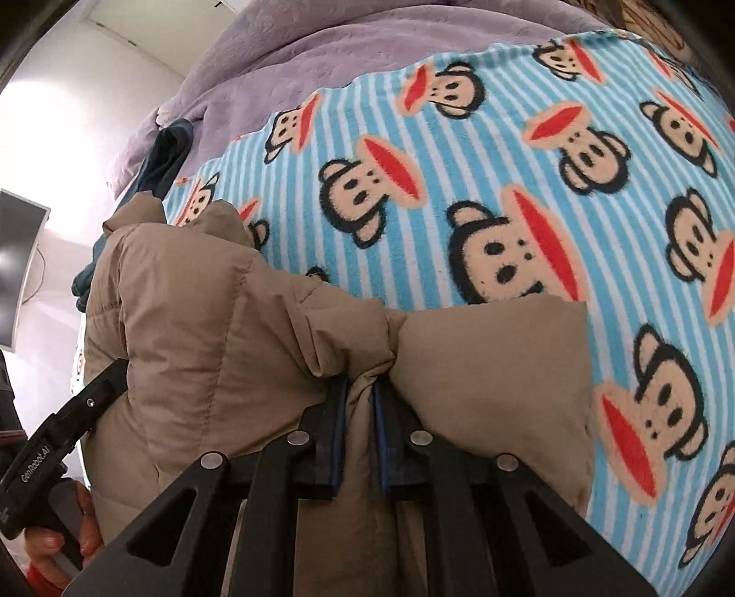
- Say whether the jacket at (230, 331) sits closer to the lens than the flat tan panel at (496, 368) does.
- No.
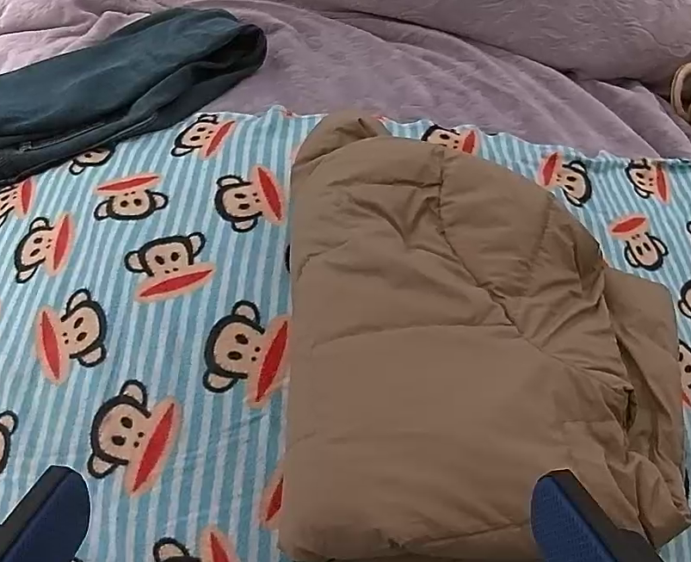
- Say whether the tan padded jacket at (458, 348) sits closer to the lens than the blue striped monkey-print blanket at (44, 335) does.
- Yes.
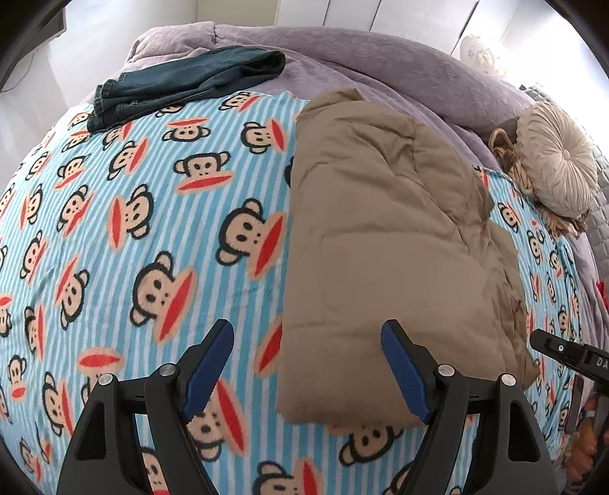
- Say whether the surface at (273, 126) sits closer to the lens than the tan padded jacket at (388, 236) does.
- No.
